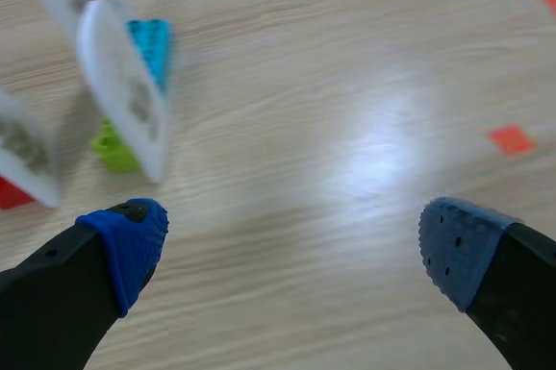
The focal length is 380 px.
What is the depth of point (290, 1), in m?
0.31
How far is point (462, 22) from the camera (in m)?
0.28
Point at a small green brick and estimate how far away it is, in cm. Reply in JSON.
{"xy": [112, 151], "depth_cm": 22.9}
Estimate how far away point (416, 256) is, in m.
0.20
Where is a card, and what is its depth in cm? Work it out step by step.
Location: (129, 98)
Endpoints: (83, 15), (165, 161)
Span in the image = sqrt((165 - 83)^2 + (161 - 15)^2) = 167 px
Physical span ≈ 9.7 cm
Depth = focal length * physical span / span in the image = 380 * 9.7 / 167 = 22.1 cm
